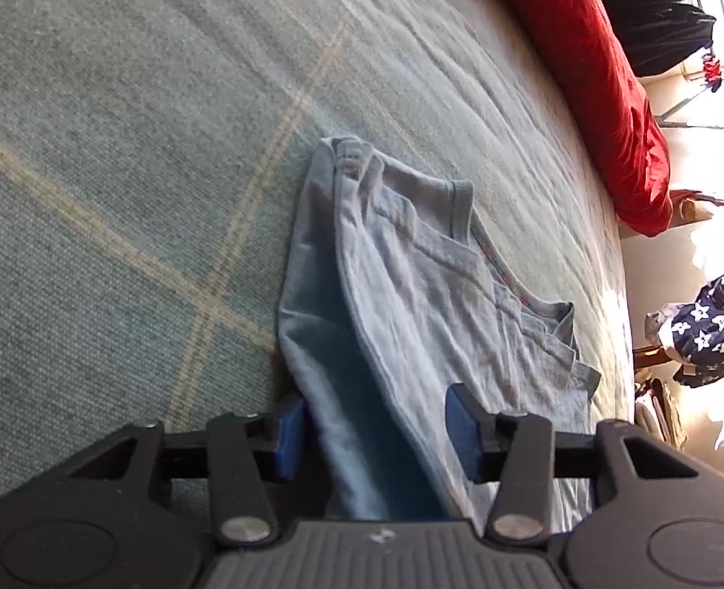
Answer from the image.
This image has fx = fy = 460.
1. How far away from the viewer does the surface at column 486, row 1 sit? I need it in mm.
501 millimetres
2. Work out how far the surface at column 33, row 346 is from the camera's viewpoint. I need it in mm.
93 millimetres
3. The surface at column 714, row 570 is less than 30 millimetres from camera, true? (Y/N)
N
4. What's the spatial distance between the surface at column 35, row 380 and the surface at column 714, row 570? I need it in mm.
139 millimetres
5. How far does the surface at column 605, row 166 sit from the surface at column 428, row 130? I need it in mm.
745 millimetres
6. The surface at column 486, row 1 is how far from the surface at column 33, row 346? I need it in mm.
616 millimetres
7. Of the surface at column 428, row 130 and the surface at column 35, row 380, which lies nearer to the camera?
the surface at column 35, row 380
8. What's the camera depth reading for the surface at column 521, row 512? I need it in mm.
62 millimetres
